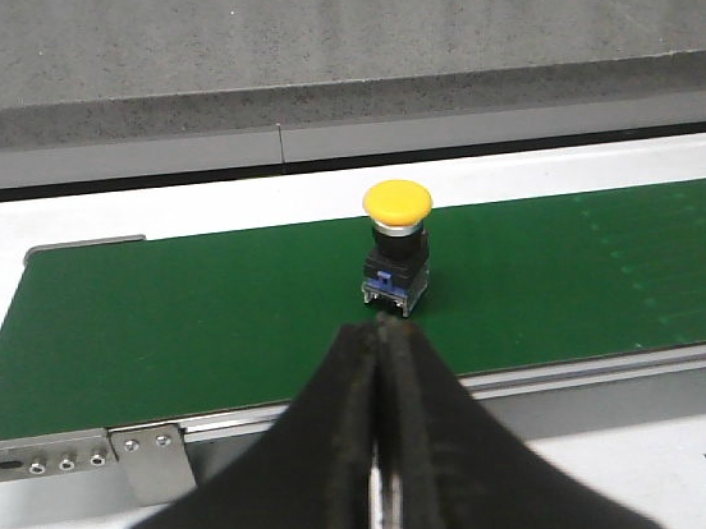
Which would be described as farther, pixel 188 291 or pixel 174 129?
pixel 174 129

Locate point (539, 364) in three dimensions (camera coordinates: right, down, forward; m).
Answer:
(0.102, 0.055, 0.345)

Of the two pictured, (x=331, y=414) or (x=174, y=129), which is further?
(x=174, y=129)

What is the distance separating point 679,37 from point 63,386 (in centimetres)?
60.5

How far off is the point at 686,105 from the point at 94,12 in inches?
25.17

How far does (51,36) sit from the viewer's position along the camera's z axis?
0.643m

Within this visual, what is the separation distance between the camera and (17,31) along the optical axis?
2.144 ft

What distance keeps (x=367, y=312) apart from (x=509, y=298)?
0.087 meters

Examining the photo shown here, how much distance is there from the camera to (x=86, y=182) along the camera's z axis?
0.603 meters

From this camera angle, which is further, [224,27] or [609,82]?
[224,27]

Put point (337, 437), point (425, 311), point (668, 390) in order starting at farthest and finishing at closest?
point (668, 390)
point (425, 311)
point (337, 437)

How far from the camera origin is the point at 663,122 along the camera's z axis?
638mm

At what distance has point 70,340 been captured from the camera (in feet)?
1.224

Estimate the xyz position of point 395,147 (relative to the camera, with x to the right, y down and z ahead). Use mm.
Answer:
(43, -117, 619)

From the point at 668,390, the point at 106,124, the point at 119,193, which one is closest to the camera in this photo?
the point at 668,390

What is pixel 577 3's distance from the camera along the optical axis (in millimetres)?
673

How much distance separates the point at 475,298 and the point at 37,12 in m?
0.605

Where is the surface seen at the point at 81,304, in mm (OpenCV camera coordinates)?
(-166, 24, 394)

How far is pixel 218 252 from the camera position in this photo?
16.76 inches

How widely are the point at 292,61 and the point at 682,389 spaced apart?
0.421 metres

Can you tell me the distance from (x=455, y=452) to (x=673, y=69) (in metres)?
0.621

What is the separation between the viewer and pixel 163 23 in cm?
66.2

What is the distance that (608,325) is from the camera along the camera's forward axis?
0.361 metres
